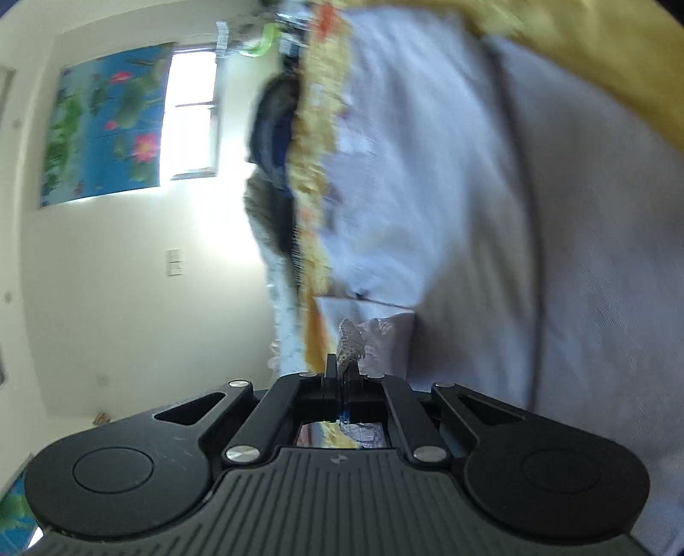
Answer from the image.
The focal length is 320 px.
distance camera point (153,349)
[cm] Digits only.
192.4
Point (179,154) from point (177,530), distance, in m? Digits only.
2.286
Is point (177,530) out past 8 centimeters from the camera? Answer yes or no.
no
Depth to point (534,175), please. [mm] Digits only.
116
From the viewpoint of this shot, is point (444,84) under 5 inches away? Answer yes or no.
no
